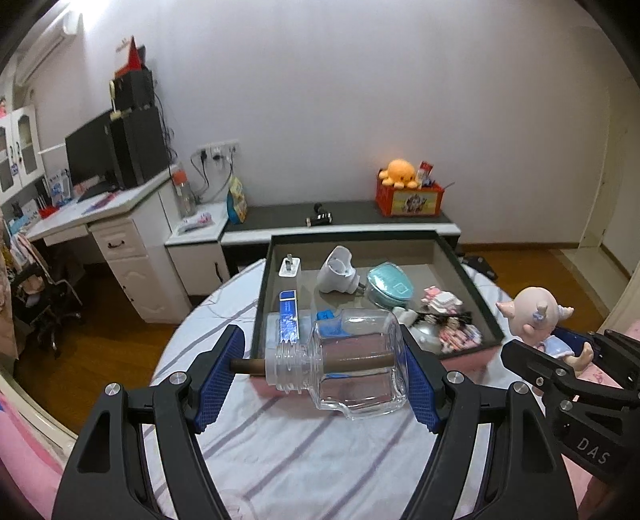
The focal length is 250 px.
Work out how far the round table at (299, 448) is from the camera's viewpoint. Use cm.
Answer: The round table at (299, 448) sits about 18.9 centimeters away.
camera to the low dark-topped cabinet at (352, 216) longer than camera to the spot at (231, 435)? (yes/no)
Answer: Yes
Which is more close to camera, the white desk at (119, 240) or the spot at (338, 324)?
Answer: Looks like the spot at (338, 324).
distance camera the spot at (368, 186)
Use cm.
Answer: About 132.7 centimeters.
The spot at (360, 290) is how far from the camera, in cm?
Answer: About 35.4 centimeters from the camera.
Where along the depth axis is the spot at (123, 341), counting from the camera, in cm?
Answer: 107.3 centimeters.
